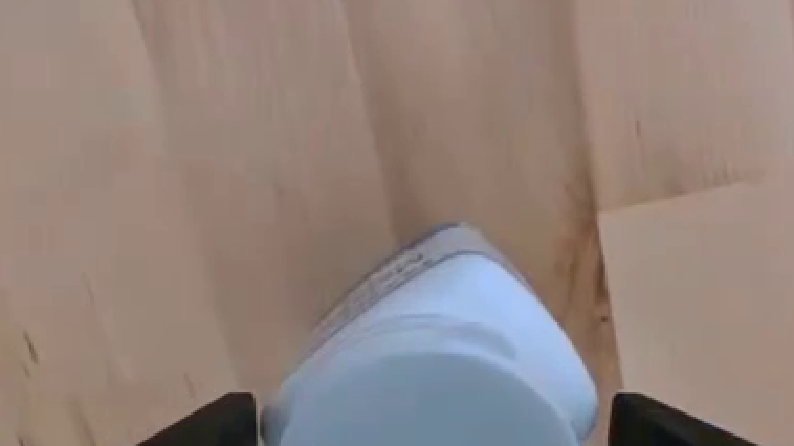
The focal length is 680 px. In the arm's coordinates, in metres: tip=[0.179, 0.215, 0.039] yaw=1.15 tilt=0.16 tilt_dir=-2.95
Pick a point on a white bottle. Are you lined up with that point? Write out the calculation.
White bottle: at (430, 413)
Spot straight below the gripper: (443, 419)
Offset right in the image ≈ -0.003 m
Offset up in the image ≈ 0.013 m
Image right, in the arm's axes = (cos(yaw), sin(yaw)) = (cos(1.15), sin(1.15)) = (0.408, 0.913)
Image up, in the arm's axes = (-sin(yaw), cos(yaw)) = (-0.913, 0.408)
Move = offset right × image right + offset up × image up = -0.003 × (0.408, 0.913) + 0.013 × (-0.913, 0.408) = (-0.013, 0.003) m
New position = tip + move = (0.179, 0.215) + (-0.013, 0.003) = (0.166, 0.218) m
Length of the move = √((-0.013)² + 0.003²) = 0.013 m
Lined up (within 0.02 m)? 0.013 < 0.02, so yes
